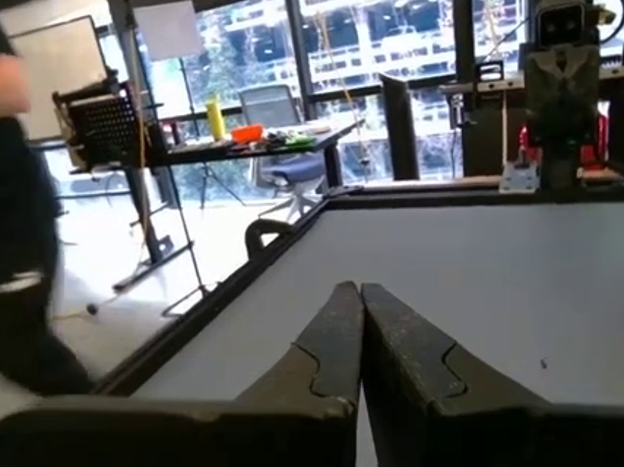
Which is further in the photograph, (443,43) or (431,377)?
(443,43)

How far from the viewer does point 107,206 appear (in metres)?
4.048

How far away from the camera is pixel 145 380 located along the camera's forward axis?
0.426 meters

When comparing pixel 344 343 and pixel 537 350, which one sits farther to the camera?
pixel 537 350

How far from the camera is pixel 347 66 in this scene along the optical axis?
10.411 ft

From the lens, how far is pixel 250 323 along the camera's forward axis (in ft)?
1.630

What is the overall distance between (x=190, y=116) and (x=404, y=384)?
354.4 cm

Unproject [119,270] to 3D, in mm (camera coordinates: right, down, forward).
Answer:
(-1263, 244, 3064)

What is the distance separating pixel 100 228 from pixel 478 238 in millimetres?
3907

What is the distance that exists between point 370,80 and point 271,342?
2.955 meters

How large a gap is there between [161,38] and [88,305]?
5.086ft

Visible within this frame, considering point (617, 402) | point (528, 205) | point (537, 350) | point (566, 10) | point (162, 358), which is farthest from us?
point (528, 205)

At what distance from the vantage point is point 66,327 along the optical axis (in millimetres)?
2429

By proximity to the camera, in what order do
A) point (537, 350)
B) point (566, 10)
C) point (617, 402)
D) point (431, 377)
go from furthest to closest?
point (566, 10)
point (537, 350)
point (617, 402)
point (431, 377)

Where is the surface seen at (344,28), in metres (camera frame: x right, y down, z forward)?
(0.211, -1.353, 3.102)

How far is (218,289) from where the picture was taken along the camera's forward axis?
1.832 feet

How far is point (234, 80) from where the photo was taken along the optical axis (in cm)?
342.3

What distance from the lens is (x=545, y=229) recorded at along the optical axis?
1.970 feet

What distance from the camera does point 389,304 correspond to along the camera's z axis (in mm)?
95

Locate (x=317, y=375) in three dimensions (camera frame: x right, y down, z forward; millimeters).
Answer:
(1, 19, 65)

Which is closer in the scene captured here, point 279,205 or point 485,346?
point 485,346

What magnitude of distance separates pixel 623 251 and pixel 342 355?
21.77 inches

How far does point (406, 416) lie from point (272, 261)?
1.905 feet
